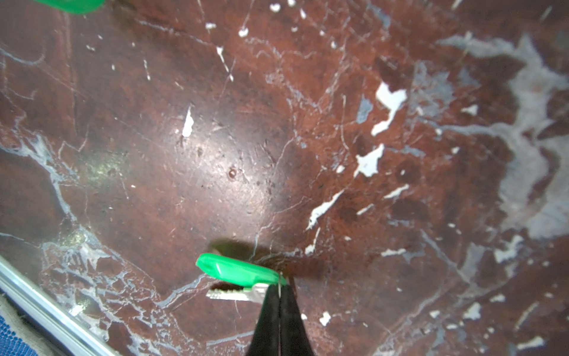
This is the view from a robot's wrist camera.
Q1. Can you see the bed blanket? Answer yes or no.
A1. No

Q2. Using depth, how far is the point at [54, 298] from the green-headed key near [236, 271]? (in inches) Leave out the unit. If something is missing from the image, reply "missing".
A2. 6.5

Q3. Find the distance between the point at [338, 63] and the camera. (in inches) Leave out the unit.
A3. 3.0

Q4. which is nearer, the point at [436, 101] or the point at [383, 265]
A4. point at [436, 101]

